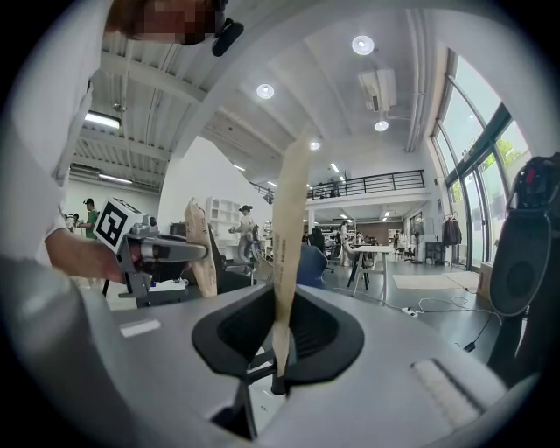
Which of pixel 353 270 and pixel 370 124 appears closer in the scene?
pixel 353 270

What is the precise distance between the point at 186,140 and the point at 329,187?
6.172 m

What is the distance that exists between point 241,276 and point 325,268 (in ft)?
3.120

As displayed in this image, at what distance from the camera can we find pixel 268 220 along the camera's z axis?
17.479 feet

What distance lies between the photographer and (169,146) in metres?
2.025

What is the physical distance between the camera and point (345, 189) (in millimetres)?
5951

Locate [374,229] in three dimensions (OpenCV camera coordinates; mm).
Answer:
(5233, 572, 6737)

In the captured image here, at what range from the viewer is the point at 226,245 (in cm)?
348.8

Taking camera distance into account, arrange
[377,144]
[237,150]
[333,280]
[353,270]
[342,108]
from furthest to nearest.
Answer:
[237,150] > [377,144] > [342,108] > [333,280] > [353,270]

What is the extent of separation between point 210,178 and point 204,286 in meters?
3.939

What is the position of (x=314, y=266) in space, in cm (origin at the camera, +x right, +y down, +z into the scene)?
(35.7, 53.8, 144.8)

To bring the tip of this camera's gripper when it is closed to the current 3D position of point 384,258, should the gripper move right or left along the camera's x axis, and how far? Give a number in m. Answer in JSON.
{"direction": "right", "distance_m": 1.447}

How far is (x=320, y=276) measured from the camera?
1.431m

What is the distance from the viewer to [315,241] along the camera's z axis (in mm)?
3264

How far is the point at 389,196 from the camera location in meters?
4.394

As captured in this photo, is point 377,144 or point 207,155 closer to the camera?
point 207,155

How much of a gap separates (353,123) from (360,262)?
5871 mm

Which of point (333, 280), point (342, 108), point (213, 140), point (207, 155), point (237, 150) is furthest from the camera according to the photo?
point (237, 150)

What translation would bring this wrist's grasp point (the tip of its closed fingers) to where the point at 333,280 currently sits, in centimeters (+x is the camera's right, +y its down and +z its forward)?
(109.5, 126.4, 249.9)

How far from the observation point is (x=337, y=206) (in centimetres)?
580.9

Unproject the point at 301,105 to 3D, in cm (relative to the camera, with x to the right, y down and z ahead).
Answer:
(70.8, -456.5, 424.2)

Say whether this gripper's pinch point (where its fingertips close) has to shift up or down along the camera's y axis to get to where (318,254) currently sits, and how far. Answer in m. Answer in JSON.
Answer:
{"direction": "down", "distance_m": 0.352}

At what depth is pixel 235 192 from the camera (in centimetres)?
411.2

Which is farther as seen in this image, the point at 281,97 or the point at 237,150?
the point at 237,150

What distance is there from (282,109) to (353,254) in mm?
5915

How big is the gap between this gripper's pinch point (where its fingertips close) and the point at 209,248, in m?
0.165

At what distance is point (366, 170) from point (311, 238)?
460.6 cm
